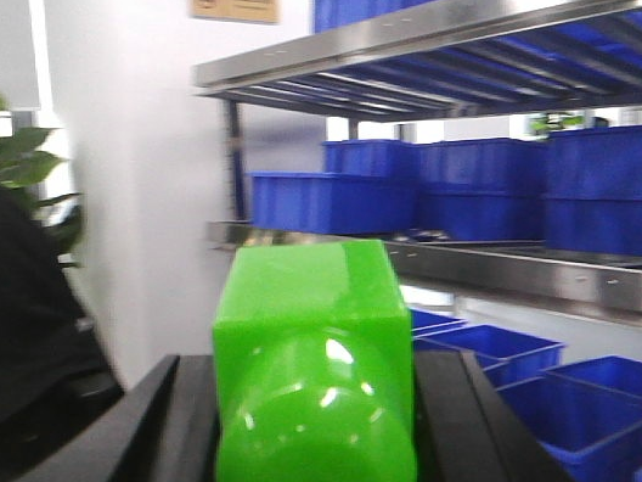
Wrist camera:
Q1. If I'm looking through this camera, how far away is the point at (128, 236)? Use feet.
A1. 7.0 ft

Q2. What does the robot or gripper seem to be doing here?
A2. Holding a green object near some shelving

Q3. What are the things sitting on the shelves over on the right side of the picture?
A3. They are blue storage bins.

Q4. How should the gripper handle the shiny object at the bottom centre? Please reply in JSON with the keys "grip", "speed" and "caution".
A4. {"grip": "hold it firmly and evenly from both sides", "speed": "slow and steady", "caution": "its glossy surface may be slippery, so avoid sudden jerks"}

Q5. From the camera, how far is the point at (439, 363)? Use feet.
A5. 0.4 ft

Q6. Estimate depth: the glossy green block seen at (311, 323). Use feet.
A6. 0.3 ft

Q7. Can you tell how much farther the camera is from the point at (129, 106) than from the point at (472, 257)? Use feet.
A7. 2.3 ft

